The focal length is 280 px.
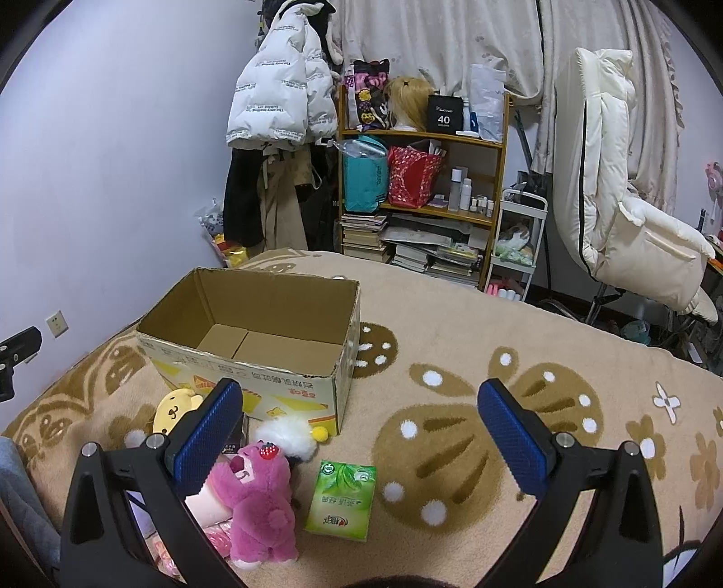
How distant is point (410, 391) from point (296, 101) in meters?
0.973

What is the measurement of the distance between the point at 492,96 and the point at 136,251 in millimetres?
1574

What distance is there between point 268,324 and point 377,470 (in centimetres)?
24.8

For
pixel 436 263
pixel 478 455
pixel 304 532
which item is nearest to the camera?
pixel 304 532

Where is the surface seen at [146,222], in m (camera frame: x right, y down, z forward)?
(-0.925, -0.334, 0.908)

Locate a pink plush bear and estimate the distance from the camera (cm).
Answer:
(257, 502), 15.7 cm

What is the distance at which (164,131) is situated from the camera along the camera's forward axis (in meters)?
0.821

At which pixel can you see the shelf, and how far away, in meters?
(420, 135), 0.947 meters

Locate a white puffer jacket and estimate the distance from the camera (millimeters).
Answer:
(280, 91), 746 millimeters

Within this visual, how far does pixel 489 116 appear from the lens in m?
0.801

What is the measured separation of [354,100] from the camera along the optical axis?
3.007 feet

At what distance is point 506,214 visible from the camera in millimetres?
1030

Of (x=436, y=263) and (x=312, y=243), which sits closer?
(x=436, y=263)

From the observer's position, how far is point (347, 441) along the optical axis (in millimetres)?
271

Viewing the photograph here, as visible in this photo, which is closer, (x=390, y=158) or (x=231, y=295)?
(x=231, y=295)

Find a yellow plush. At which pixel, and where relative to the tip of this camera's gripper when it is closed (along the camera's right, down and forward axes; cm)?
(174,409), offset (-20.1, 8.1, 10.4)

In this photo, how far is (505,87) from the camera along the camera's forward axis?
2.550 ft

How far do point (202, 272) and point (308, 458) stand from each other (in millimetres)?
282

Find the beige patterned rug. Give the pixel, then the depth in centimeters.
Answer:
[452,362], 36.9 centimeters

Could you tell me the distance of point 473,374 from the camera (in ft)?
1.140

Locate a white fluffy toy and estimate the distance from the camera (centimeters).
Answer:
(289,434), 23.2 centimeters

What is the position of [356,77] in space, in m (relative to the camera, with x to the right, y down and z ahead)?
(-0.016, -0.870, 0.838)

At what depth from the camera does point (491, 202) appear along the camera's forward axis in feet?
3.299
